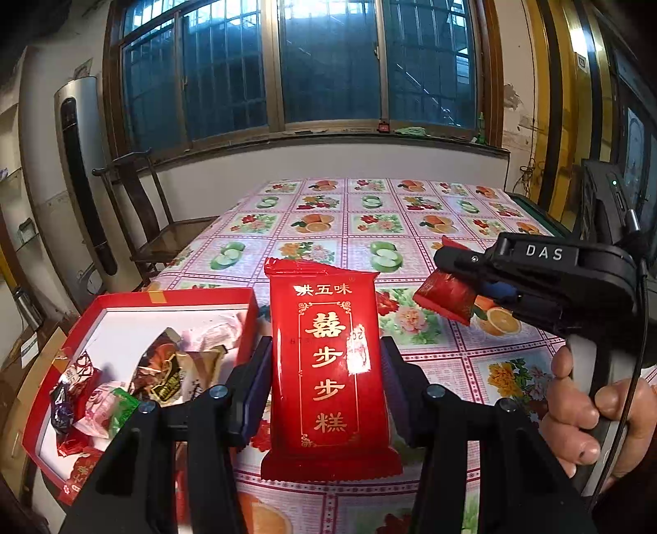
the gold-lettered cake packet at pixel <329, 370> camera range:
0.101 m
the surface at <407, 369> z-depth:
0.088 m
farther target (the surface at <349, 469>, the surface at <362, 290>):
the surface at <362, 290>
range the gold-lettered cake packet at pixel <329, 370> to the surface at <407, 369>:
0.033 m
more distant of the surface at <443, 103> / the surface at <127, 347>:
the surface at <443, 103>
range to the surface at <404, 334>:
0.246 m
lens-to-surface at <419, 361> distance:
0.216 m
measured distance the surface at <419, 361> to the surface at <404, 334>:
0.037 m
